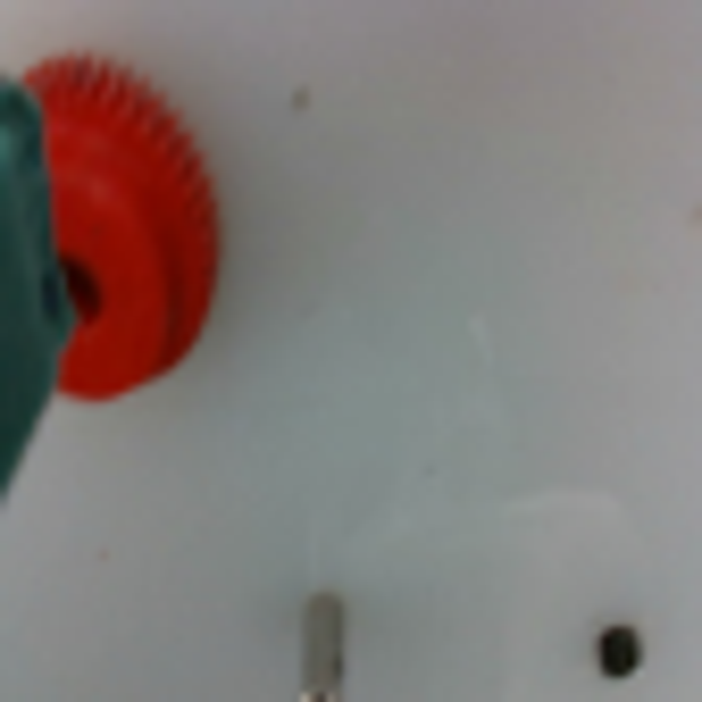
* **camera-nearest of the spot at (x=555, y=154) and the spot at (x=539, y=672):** the spot at (x=555, y=154)
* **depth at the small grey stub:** 287 mm
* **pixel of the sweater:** not in the image
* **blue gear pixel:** not found
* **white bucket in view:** nope
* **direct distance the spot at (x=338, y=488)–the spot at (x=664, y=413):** 148 mm
